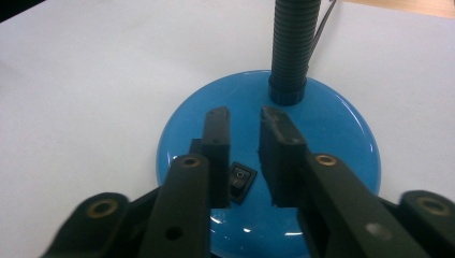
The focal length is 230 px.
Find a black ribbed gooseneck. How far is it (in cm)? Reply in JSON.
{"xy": [296, 12], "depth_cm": 11.5}
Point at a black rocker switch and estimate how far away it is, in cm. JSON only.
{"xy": [241, 175], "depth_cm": 12.8}
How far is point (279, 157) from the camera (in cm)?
7.6
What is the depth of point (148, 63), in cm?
24.2
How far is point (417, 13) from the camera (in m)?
0.25
